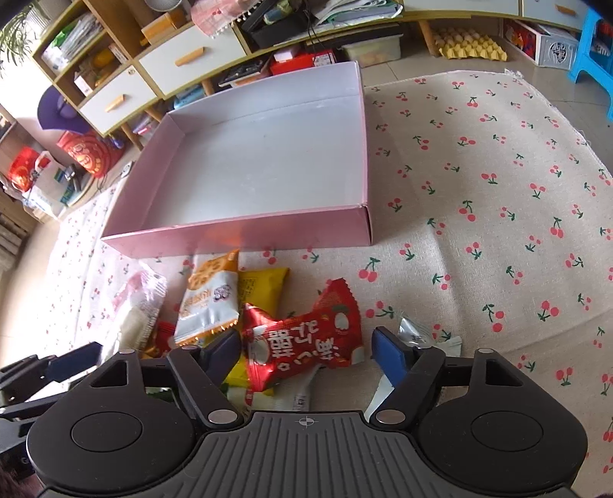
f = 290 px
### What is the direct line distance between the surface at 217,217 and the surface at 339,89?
186 mm

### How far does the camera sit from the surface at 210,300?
169 mm

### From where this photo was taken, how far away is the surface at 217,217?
250 mm

